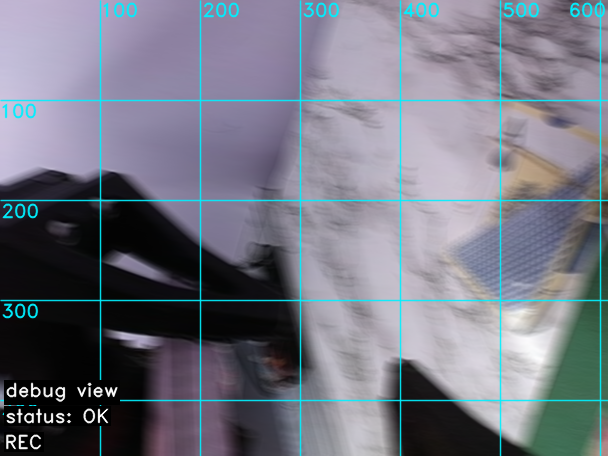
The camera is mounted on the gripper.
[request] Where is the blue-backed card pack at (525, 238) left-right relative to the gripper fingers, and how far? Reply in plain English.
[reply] Laterally, the blue-backed card pack at (525, 238) lies away from the gripper tips by 4.4 inches to the right.
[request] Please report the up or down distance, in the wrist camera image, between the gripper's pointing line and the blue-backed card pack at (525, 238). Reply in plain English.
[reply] Measured in the wrist cam image, the blue-backed card pack at (525, 238)'s vertical distance from the end effector's aim line is 0.7 inches up.
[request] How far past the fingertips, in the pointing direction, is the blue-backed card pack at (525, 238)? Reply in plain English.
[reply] The approach-axis offset between the TCP and the blue-backed card pack at (525, 238) is 1.8 inches.
